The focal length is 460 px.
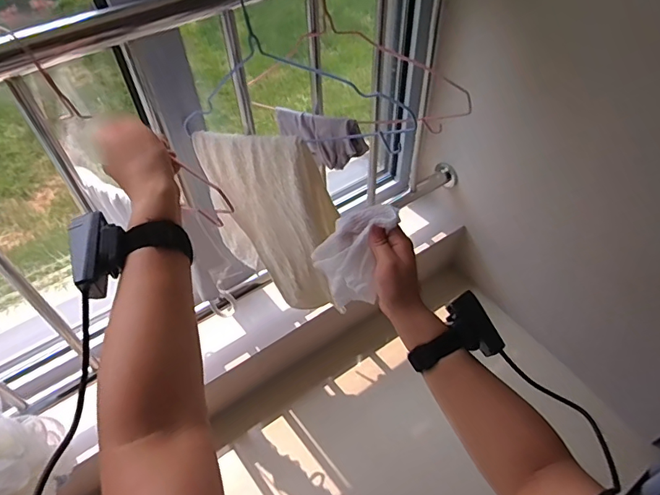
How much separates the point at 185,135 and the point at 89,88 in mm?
237

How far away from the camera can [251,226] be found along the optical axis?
31.72 inches

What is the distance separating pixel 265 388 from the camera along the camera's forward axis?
1.08 m

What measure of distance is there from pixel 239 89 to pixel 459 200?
69.1 centimetres

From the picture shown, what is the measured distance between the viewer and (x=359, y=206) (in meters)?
1.03

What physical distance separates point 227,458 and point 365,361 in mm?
378

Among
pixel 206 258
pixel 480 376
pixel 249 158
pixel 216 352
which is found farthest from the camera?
pixel 216 352

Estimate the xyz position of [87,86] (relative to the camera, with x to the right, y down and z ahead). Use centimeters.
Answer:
(-43.4, -28.7, 82.8)

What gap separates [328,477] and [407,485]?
16.2 centimetres

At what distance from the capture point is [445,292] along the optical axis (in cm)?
133.9

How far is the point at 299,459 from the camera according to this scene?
1.00m

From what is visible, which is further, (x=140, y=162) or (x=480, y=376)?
(x=480, y=376)

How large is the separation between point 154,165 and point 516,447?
16.85 inches

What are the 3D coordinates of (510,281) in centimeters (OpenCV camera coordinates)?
(44.6, 8.5, 114.7)

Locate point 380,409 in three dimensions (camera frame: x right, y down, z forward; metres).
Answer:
(0.115, 0.368, 1.051)

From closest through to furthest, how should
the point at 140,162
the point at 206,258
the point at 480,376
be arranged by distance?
1. the point at 140,162
2. the point at 480,376
3. the point at 206,258

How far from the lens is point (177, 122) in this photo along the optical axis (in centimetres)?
74.0

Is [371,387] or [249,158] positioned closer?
[249,158]

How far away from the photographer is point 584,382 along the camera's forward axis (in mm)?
1076

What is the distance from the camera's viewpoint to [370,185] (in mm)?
993

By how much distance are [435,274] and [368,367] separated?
36.6cm

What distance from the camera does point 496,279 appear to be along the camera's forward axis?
1.18 metres

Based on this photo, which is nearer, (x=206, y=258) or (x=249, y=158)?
(x=206, y=258)
